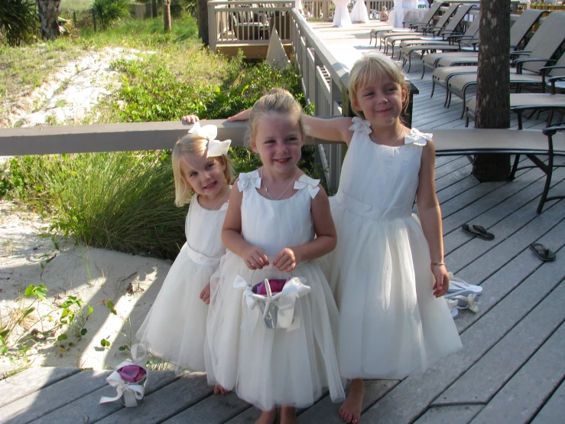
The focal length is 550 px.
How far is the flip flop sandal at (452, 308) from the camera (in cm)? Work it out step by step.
Opposite edges: (447, 298), (455, 318)
True size ≈ 10.8 cm
Apparent size = √((455 - 447)² + (318 - 298)²) = 22 px
Depth = focal length × true size / apparent size = 550 × 10.8 / 22 = 270.0 cm
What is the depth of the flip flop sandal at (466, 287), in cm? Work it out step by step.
Opposite edges: (448, 288), (482, 288)
True size ≈ 18.8 cm
Apparent size = 482 - 448 = 34 px
Depth = focal length × true size / apparent size = 550 × 18.8 / 34 = 304.1 cm
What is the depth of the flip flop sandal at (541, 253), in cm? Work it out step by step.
Opposite edges: (531, 243), (554, 260)
True size ≈ 17.9 cm
Apparent size = √((554 - 531)² + (260 - 243)²) = 29 px
Depth = focal length × true size / apparent size = 550 × 17.9 / 29 = 339.5 cm
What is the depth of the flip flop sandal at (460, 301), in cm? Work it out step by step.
Opposite edges: (445, 298), (477, 302)
True size ≈ 16.4 cm
Apparent size = √((477 - 445)² + (302 - 298)²) = 32 px
Depth = focal length × true size / apparent size = 550 × 16.4 / 32 = 281.9 cm
